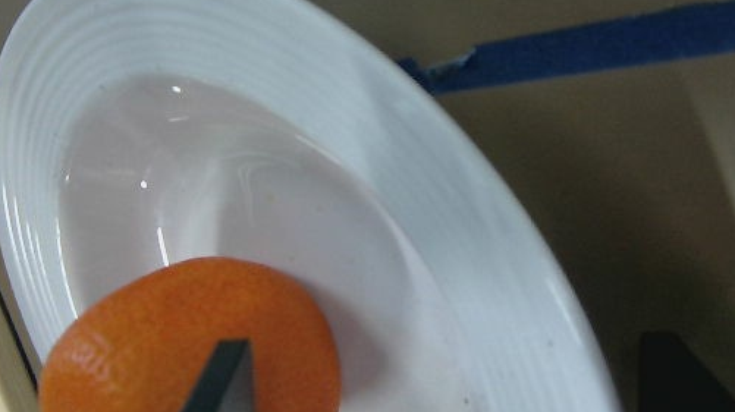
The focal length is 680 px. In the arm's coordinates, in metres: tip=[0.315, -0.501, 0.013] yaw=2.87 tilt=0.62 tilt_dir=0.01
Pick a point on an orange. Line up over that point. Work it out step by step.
Orange: pixel (122, 370)
Going straight down, the gripper lands at: (485, 310)
Offset right in the picture ≈ -0.059 m
Offset up in the picture ≈ 0.000 m
Picture right, in the arm's axes = (cos(yaw), sin(yaw)) = (cos(2.87), sin(2.87)) = (-0.963, 0.268)
Picture up, in the arm's axes = (-sin(yaw), cos(yaw)) = (-0.268, -0.963)
Move = offset right · picture right + offset up · picture up = -0.059 · (-0.963, 0.268) + 0.000 · (-0.268, -0.963) = (0.057, -0.016) m
Target = tip + move = (0.315, -0.501) + (0.057, -0.016) = (0.372, -0.517) m
Distance to move = √(0.057² + (-0.016)²) = 0.059 m
Lined up before the move (within 0.02 m)? 0.059 ≥ 0.02, so no
